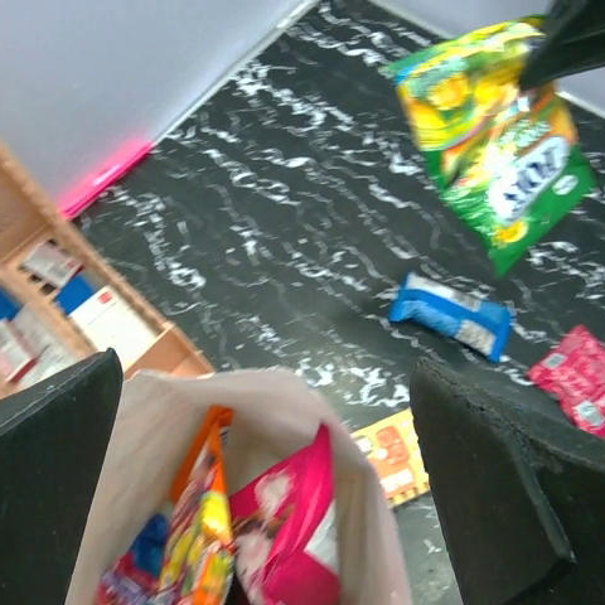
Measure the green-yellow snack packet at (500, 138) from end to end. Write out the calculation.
True size ~ 15.6 cm
Edge pixels: (460, 37), (540, 236)
Apparent size = sqrt((540 - 460)**2 + (236 - 37)**2) = 214 px
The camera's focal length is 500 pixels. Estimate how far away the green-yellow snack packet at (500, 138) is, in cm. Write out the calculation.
Distance = focal length * true size / apparent size = 500 * 15.6 / 214 = 36.4 cm
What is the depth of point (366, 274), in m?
0.594
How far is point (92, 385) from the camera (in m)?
0.127
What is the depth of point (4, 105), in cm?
51.0
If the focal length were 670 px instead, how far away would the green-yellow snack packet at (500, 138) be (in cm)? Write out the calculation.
Distance = focal length * true size / apparent size = 670 * 15.6 / 214 = 48.8 cm
